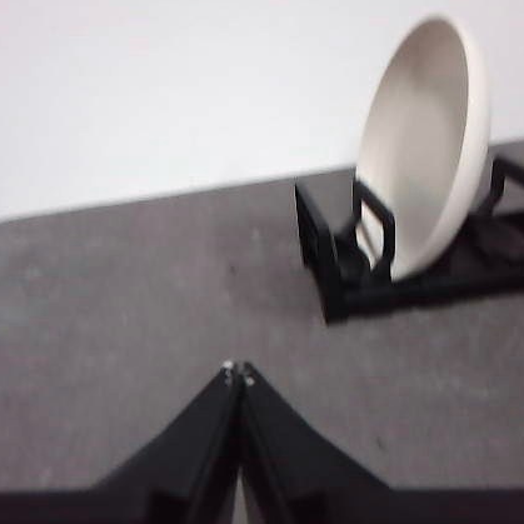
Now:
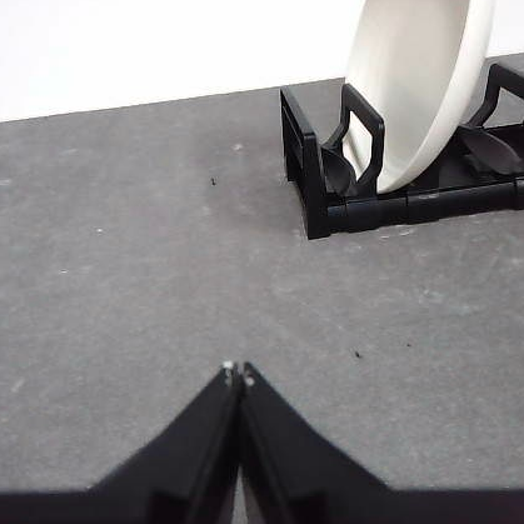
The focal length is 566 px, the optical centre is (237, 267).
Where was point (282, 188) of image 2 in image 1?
[299, 275]
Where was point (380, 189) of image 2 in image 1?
[394, 277]
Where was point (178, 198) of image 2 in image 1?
[199, 286]
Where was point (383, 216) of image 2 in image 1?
[399, 303]
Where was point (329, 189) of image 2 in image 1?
[344, 278]
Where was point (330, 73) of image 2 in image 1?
[341, 161]
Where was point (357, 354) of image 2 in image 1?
[378, 443]
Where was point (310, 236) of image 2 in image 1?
[328, 323]
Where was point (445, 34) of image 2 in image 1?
[447, 133]
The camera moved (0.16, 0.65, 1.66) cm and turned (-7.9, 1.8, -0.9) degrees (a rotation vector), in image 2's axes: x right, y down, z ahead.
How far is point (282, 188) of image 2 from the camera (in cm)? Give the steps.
Same point in image 1: (299, 275)
Lens distortion: small
Without the rotation = (299, 275) rotated by (7.9, -1.8, 0.9) degrees = (282, 198)
Shift in y = 198 - 188 = 10 px
Pixels from centre = 198 - 267 = -69 px
Depth = (focal length · move down - pixels from centre · move ahead) / shift = (566 · 0.65 - (-69) · 1.66) / 10 = (367.9 - (-114.54)) / 10 = 482.44 / 10 = 48.2 cm
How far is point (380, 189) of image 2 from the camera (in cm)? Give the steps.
Same point in image 1: (394, 277)
Lens distortion: small
Without the rotation = (394, 277) rotated by (7.9, -1.8, 0.9) degrees = (376, 201)
Shift in y = 201 - 189 = 12 px
Pixels from centre = 201 - 267 = -66 px
Depth = (focal length · move down - pixels from centre · move ahead) / shift = (566 · 0.65 - (-66) · 1.66) / 12 = (367.9 - (-109.56)) / 12 = 477.46 / 12 = 39.8 cm
